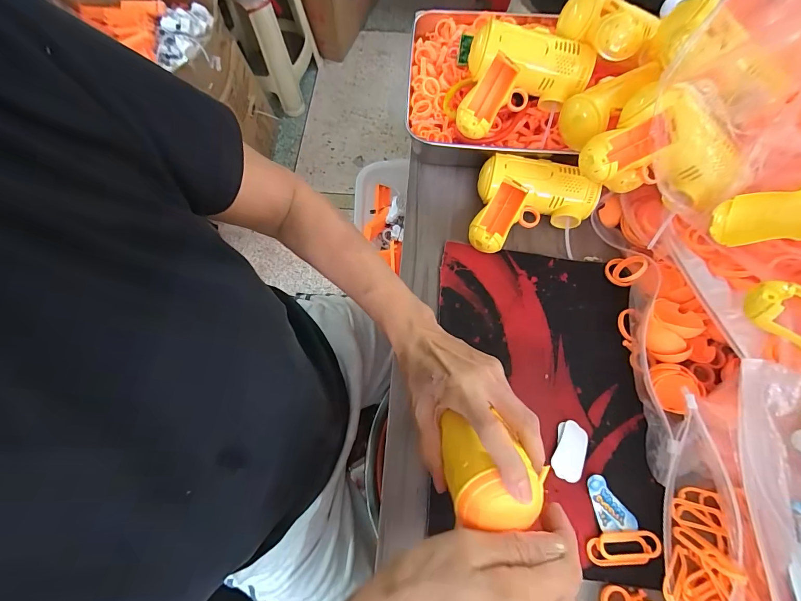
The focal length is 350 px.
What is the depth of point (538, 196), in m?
0.38
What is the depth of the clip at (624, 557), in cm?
31.1
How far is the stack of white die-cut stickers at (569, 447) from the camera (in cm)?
34.2
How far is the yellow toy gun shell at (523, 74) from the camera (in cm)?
39.3
